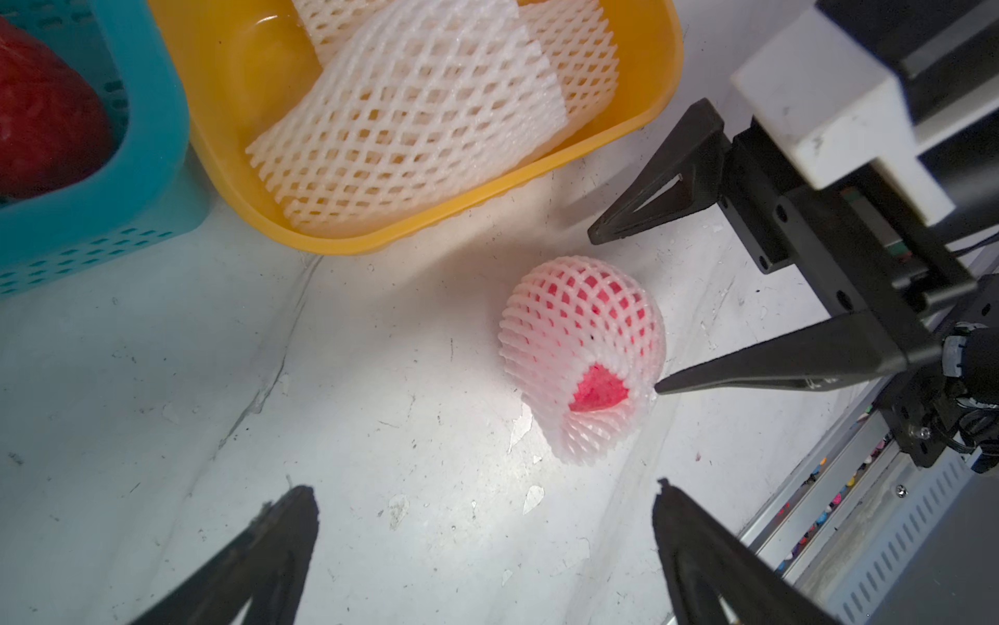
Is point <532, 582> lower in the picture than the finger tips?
yes
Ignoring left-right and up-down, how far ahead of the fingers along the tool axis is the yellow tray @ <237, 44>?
17.0 centimetres
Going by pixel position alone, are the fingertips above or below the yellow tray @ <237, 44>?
below
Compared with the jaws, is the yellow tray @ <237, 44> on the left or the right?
left
